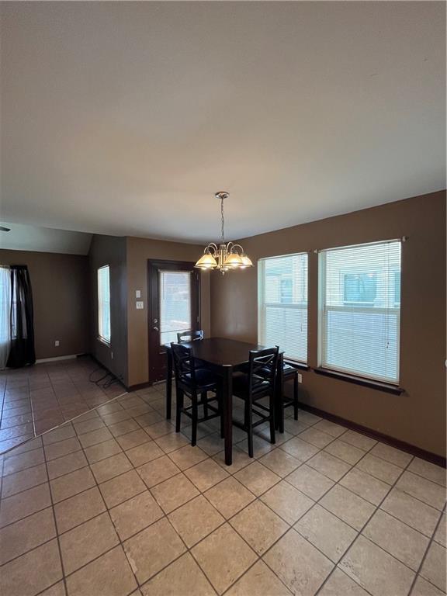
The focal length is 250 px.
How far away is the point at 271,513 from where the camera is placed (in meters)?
1.78

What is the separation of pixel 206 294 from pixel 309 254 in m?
2.23

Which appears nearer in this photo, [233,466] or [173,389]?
[233,466]

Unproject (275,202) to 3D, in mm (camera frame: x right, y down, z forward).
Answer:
(513, -952, 2512)

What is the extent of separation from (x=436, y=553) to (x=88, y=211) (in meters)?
3.90

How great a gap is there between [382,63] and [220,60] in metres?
0.63

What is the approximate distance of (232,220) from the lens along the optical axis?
10.3ft

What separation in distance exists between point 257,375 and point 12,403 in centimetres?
349

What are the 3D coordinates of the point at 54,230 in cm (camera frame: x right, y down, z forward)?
(-337, -136, 505)

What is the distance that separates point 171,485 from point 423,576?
1655 mm

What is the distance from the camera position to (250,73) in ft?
3.35

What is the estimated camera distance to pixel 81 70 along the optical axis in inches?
39.1

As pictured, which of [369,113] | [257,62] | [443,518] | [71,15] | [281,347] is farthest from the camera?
[281,347]

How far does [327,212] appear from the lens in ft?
9.25

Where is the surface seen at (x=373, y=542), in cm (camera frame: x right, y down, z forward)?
(94, 153, 159)

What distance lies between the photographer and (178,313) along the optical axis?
4551mm

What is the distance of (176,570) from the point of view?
1.42 m

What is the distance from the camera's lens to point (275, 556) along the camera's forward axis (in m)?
1.49

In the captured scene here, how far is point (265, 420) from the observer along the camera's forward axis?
255cm

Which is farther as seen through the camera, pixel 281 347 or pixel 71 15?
pixel 281 347

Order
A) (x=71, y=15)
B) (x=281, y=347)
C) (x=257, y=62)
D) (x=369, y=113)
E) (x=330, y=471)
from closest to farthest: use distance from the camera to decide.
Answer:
1. (x=71, y=15)
2. (x=257, y=62)
3. (x=369, y=113)
4. (x=330, y=471)
5. (x=281, y=347)

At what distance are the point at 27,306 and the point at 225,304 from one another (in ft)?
13.6
